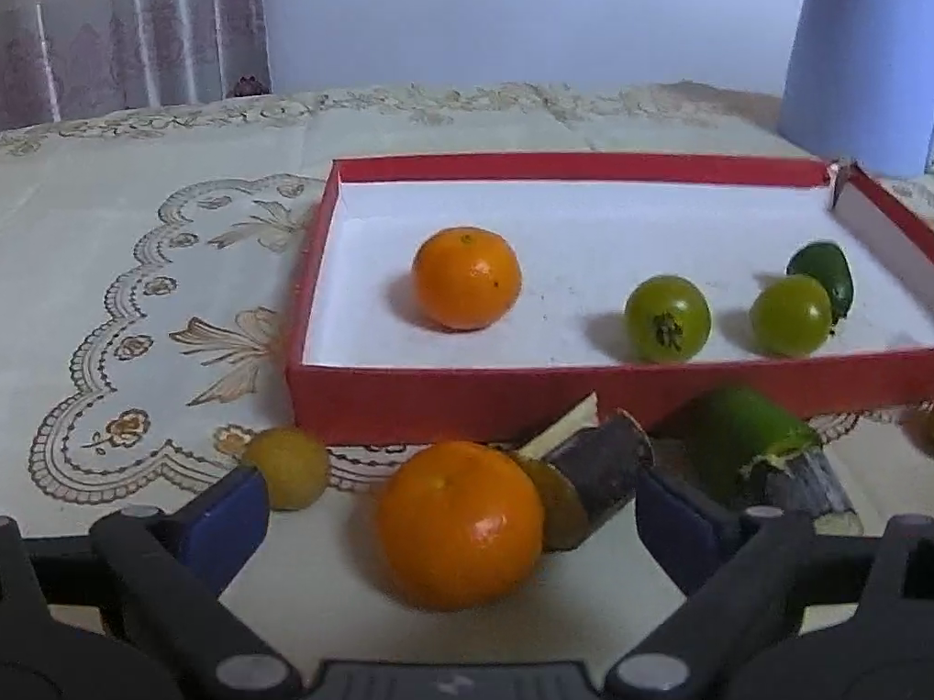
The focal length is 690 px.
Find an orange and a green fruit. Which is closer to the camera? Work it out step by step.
Orange: pixel (460, 516), depth ≈ 15.7 cm
Green fruit: pixel (668, 318), depth ≈ 24.1 cm
Comparison: 15.7 < 24.1
Closer: orange
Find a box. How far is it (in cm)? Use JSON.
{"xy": [592, 223], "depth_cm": 36.2}
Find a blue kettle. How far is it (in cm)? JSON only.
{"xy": [867, 86], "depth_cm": 46.3}
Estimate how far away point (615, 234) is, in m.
0.352
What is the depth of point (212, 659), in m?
0.062
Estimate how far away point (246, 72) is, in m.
1.269
